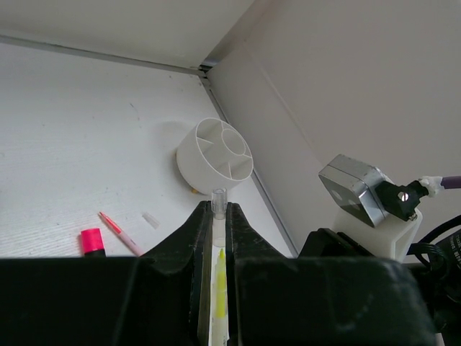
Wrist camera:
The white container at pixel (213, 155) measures 14.5 cm across.
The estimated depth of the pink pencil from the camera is 44.1 cm.
